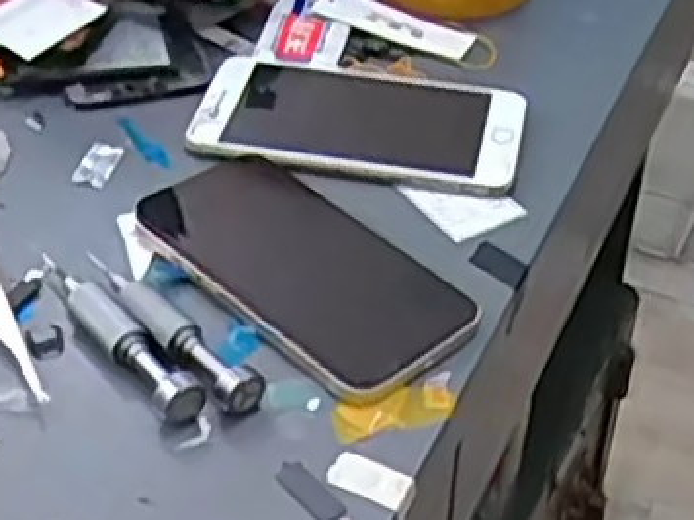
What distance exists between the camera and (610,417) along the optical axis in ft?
3.548

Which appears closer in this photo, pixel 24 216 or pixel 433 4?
pixel 24 216

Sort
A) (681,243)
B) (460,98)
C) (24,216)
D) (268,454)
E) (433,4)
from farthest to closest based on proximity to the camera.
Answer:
(681,243), (433,4), (460,98), (24,216), (268,454)

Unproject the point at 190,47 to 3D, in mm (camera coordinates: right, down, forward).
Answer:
(-83, -113, 629)

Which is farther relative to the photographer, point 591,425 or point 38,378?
point 591,425

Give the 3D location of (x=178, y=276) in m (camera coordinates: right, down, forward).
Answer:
(-0.068, 0.007, 0.484)

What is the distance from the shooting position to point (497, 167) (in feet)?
1.769

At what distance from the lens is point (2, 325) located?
0.458 meters

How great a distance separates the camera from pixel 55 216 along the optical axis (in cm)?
51.5

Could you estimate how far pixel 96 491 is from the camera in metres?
0.397

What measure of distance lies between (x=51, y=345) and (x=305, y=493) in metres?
0.121

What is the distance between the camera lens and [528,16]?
2.185 ft

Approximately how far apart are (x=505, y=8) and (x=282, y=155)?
0.734ft

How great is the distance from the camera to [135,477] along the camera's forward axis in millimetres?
404

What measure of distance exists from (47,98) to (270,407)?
237mm

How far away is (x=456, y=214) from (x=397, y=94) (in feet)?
0.316

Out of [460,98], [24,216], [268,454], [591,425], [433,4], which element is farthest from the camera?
[591,425]

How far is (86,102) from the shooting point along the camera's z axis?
585mm

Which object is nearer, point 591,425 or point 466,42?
point 466,42

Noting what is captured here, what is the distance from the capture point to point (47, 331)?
458 millimetres

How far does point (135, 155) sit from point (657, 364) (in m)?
1.076

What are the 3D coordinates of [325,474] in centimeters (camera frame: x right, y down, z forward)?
(-0.7, 7.4, 40.6)

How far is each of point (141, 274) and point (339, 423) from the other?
4.68 inches
